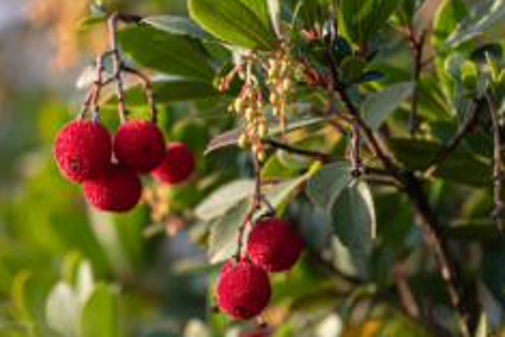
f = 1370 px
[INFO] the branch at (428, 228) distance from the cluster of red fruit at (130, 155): 0.10 m.
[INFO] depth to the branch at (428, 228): 0.42 m.
